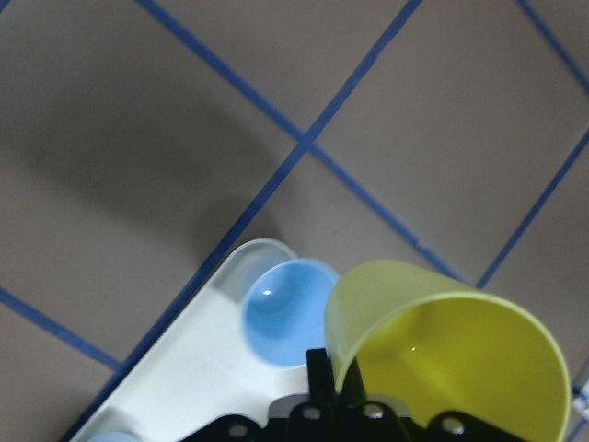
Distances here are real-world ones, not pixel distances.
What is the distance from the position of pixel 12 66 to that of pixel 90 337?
213 millimetres

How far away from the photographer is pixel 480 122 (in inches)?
16.48

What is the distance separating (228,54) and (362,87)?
0.394 feet

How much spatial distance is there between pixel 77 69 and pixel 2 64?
0.165ft

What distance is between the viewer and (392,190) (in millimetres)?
402

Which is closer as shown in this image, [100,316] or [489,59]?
[100,316]

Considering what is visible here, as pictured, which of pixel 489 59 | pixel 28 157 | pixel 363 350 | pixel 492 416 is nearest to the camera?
pixel 492 416

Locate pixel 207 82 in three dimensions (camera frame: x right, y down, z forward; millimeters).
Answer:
(-73, -114, 347)

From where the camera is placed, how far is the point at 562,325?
475 mm

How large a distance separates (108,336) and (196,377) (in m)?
0.081

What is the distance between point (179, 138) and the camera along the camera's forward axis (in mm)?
346

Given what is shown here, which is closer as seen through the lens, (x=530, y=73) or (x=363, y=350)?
(x=363, y=350)

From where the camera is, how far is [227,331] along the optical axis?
371 millimetres

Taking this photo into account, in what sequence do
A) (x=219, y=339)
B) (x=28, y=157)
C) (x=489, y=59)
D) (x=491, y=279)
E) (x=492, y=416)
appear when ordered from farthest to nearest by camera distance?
1. (x=491, y=279)
2. (x=489, y=59)
3. (x=219, y=339)
4. (x=28, y=157)
5. (x=492, y=416)

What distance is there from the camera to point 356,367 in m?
0.142

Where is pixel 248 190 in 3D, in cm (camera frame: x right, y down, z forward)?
(-4.2, -2.8, 36.6)

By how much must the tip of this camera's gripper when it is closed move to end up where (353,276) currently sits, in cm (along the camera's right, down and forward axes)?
(1.2, -3.4, 2.5)

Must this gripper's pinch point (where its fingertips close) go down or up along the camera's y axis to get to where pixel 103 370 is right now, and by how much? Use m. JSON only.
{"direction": "down", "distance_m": 0.064}

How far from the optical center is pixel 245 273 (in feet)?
1.206

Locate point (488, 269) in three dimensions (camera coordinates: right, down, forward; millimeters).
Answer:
(198, 48, 441)

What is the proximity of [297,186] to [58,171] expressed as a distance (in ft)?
0.623

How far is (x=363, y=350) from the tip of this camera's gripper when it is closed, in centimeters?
2.1

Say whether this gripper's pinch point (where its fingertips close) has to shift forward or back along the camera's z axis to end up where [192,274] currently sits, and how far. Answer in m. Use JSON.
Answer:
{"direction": "forward", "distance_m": 0.200}

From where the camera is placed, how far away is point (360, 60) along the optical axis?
0.379m

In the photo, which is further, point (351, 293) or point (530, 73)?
point (530, 73)

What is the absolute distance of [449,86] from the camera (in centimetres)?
40.5

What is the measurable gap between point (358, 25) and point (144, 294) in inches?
11.58
